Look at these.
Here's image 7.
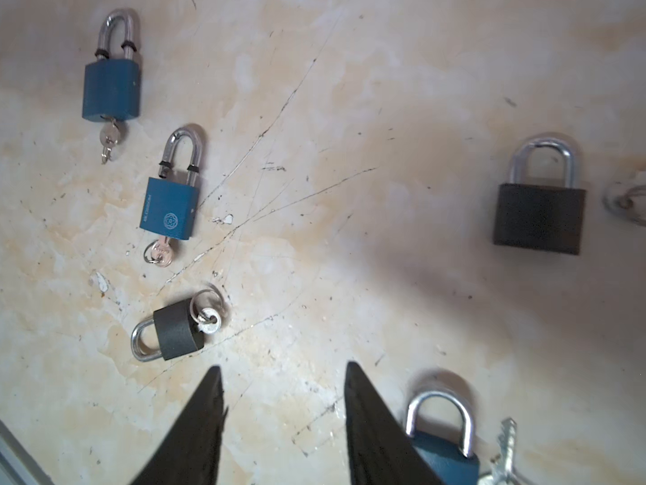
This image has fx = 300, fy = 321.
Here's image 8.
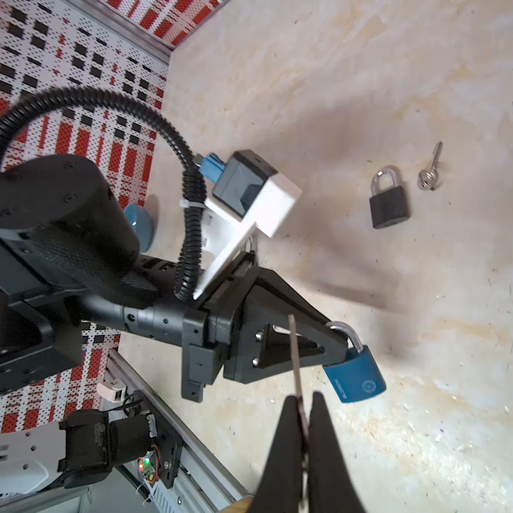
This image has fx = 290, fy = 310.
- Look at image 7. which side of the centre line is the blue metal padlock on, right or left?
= left
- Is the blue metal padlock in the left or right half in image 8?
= right
